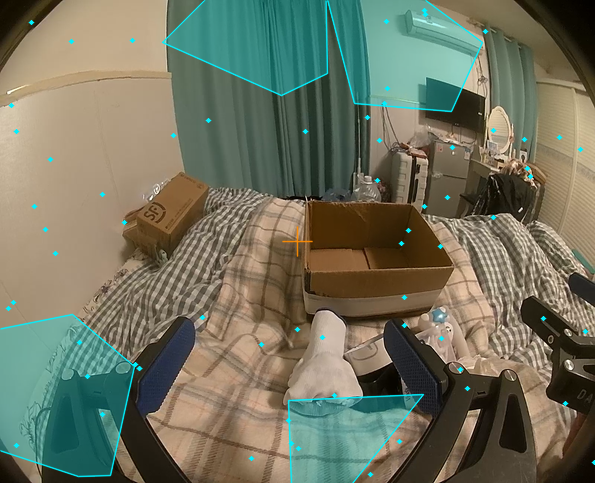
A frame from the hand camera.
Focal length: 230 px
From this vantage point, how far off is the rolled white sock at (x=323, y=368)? 20.5 centimetres
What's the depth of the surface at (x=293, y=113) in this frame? 196.1 centimetres
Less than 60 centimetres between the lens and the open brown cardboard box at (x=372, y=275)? yes
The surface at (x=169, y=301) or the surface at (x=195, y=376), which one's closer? the surface at (x=195, y=376)
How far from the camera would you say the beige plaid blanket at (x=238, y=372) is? 23.4 centimetres
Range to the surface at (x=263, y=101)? 164.7 centimetres
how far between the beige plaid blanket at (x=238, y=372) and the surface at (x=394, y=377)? 17.5 centimetres
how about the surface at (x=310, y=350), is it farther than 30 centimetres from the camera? no
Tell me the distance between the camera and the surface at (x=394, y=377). 20.4 centimetres
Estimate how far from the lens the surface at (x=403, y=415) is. 17.8 centimetres
